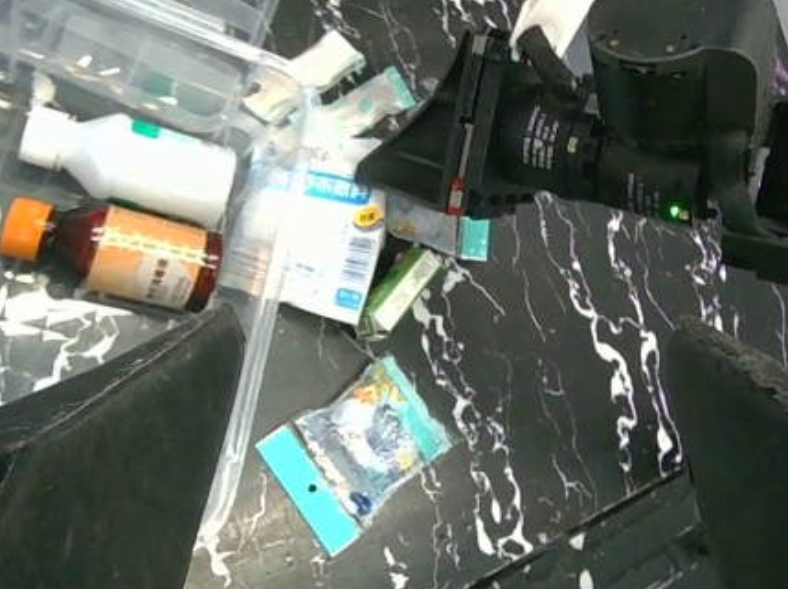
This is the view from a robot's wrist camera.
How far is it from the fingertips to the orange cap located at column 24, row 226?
10.8 inches
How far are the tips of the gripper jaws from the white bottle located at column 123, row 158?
10.7 inches
